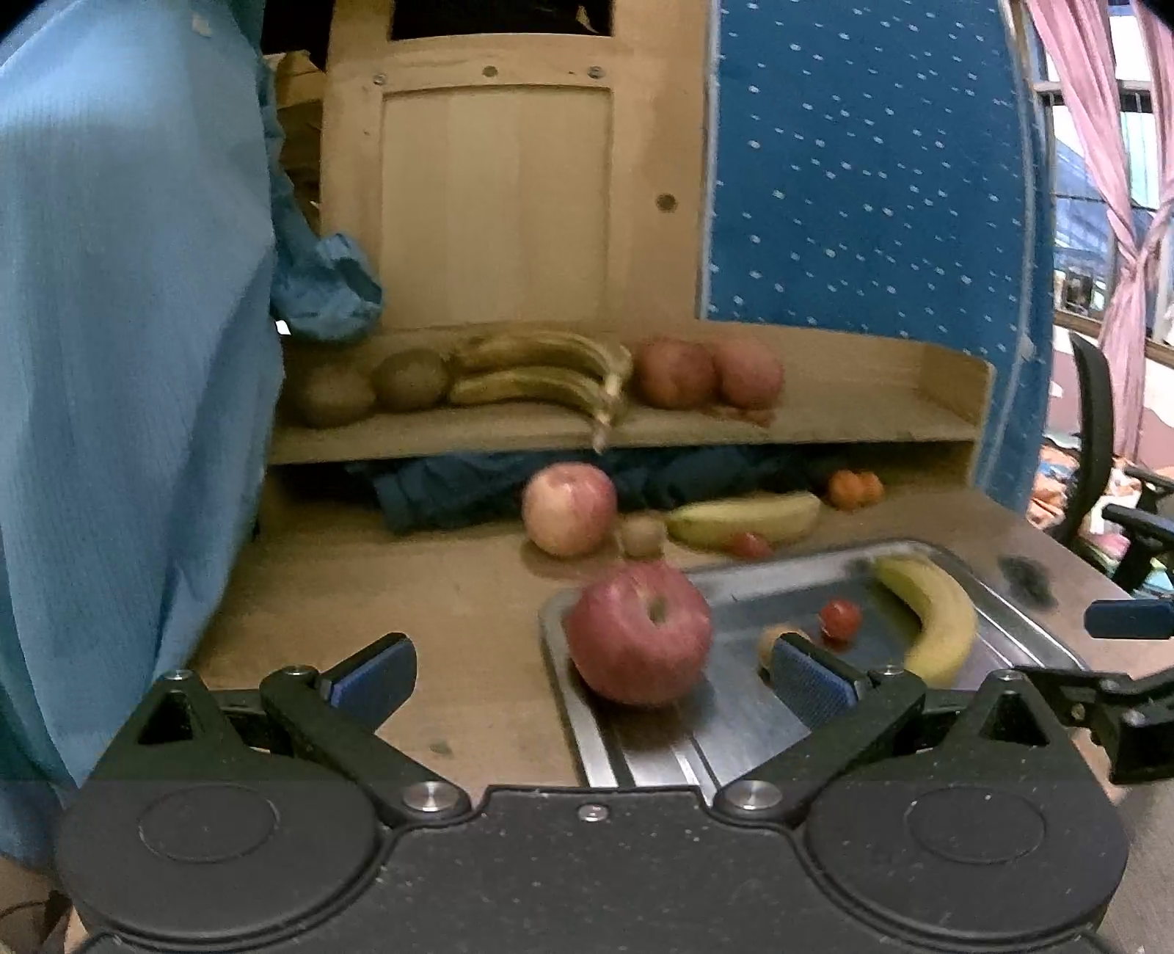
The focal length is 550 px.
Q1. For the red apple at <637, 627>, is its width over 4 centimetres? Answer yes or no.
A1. yes

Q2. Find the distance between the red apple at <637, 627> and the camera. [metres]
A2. 0.225

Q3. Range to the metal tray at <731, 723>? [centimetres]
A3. 23.2

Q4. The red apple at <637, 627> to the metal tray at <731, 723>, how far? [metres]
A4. 0.067

